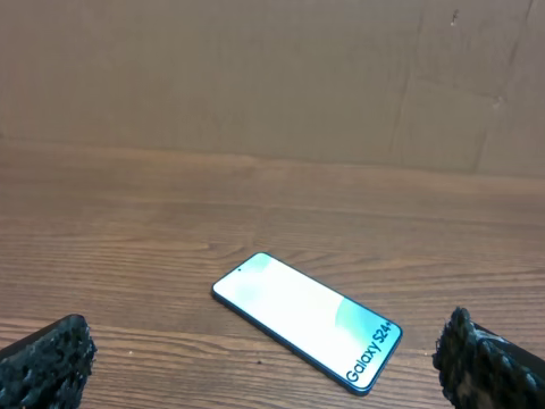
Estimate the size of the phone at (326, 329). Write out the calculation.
Physical size ≈ 15.2 cm
Edge pixels: (231, 271), (384, 364)
Size in the image = √((384 − 231)² + (364 − 271)²) = 179 px
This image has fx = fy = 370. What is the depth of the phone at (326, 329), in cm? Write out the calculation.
Distance from the camera = focal length × physical size ÷ size in the image = 370 × 15.2 ÷ 179 = 31.4 cm
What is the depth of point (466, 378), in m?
0.087
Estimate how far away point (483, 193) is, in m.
0.544
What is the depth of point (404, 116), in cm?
57.8
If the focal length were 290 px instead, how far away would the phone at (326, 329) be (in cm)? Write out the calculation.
Distance from the camera = focal length × physical size ÷ size in the image = 290 × 15.2 ÷ 179 = 24.6 cm
